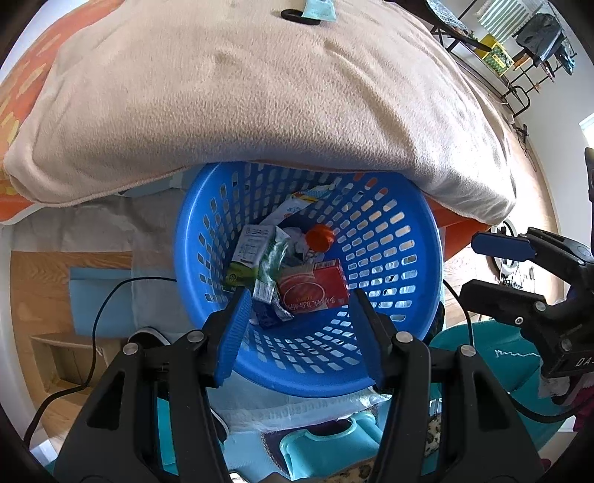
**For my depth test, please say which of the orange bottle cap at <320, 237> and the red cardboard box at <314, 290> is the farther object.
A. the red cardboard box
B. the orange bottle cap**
B. the orange bottle cap

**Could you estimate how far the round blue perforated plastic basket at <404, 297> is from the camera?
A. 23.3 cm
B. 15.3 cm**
A. 23.3 cm

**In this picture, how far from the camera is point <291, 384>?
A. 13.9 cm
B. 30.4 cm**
A. 13.9 cm

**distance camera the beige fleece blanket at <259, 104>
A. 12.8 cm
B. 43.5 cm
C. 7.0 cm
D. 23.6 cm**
A. 12.8 cm

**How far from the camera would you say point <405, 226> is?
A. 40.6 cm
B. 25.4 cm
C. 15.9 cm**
B. 25.4 cm

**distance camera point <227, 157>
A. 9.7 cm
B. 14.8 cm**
B. 14.8 cm

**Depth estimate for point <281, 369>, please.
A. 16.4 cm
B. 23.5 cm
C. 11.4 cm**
A. 16.4 cm

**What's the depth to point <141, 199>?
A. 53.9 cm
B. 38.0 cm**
B. 38.0 cm

